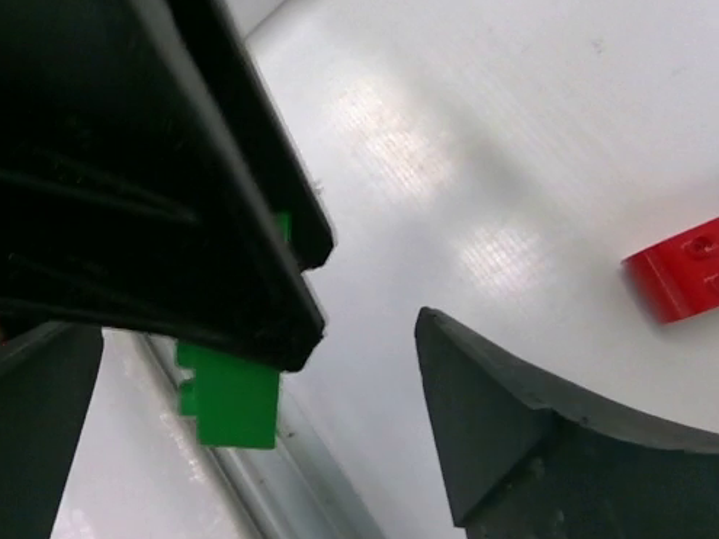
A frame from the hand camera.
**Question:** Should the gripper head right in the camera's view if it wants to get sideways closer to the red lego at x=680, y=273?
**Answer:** Yes

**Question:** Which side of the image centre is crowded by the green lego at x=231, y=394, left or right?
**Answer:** Left

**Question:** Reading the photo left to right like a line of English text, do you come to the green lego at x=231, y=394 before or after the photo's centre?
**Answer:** Before

